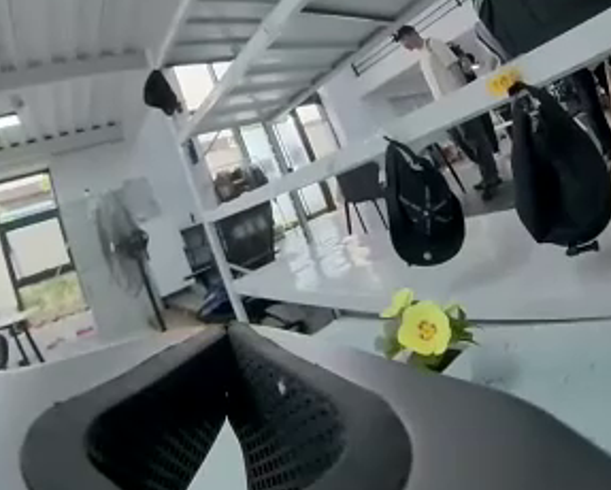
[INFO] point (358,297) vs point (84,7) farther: Point (84,7).
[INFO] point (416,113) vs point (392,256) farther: Point (392,256).
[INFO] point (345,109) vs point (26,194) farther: Point (345,109).
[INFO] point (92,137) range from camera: 12.3 feet.
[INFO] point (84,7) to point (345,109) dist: 18.9 feet.
